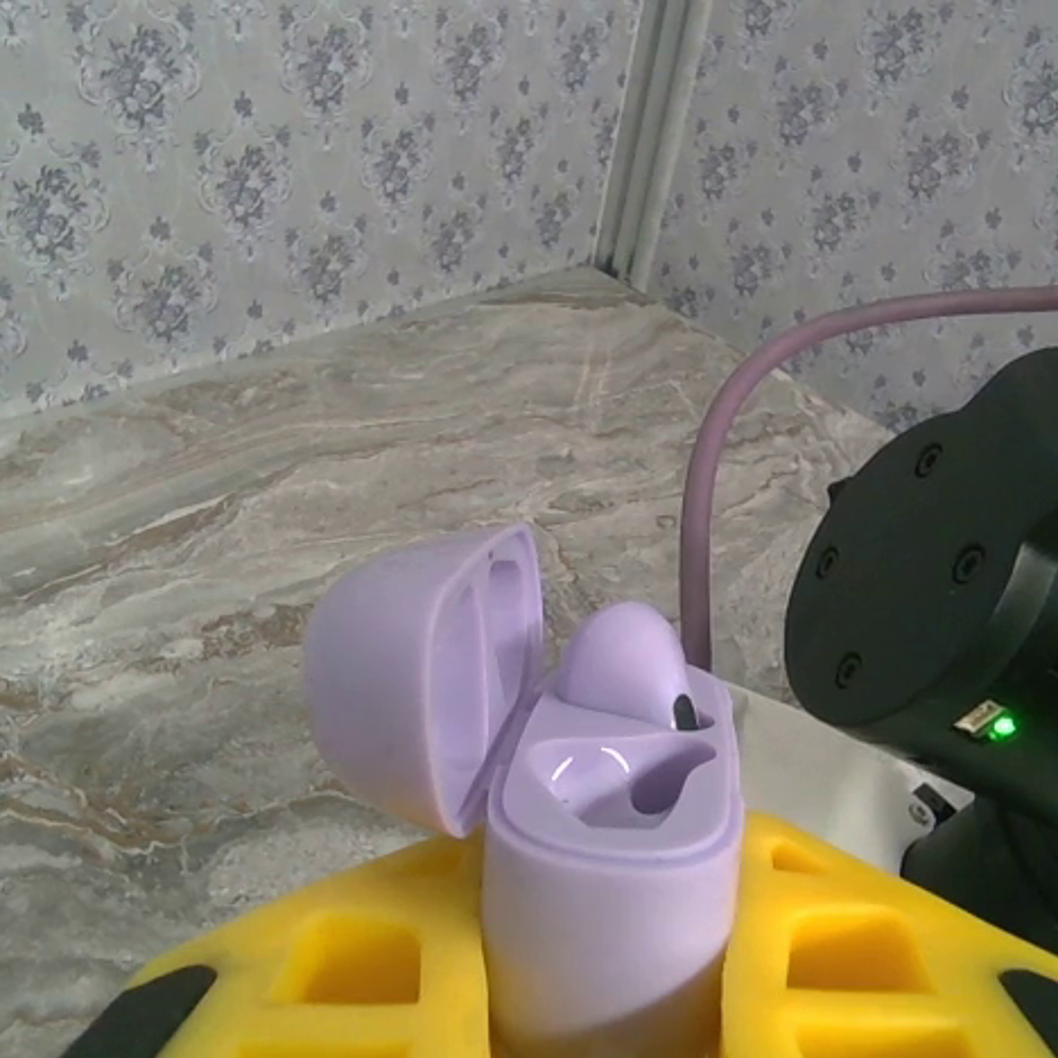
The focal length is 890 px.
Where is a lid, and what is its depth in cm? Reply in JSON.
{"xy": [426, 643], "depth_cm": 6.3}
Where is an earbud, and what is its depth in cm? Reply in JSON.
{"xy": [620, 668], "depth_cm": 7.4}
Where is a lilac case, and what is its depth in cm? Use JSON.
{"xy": [611, 808], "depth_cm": 7.0}
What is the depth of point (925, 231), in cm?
64.9
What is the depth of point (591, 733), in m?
0.070
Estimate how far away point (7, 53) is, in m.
0.411
